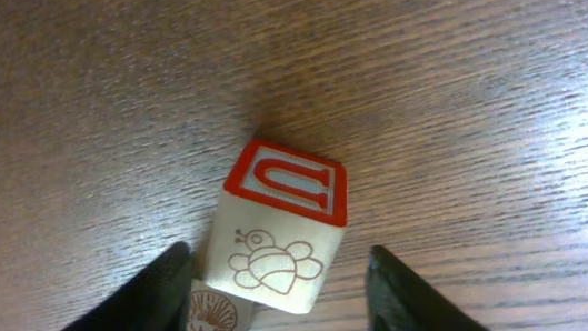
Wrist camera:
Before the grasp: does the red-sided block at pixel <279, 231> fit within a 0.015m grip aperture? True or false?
false

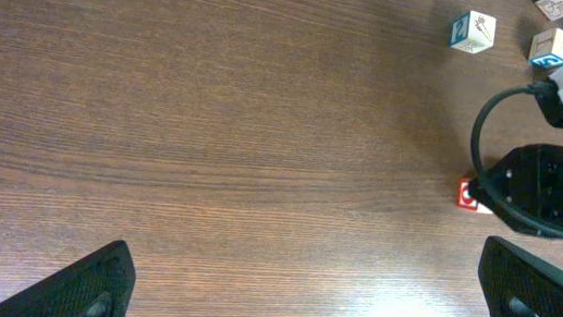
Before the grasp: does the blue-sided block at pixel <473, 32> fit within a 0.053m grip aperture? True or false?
true

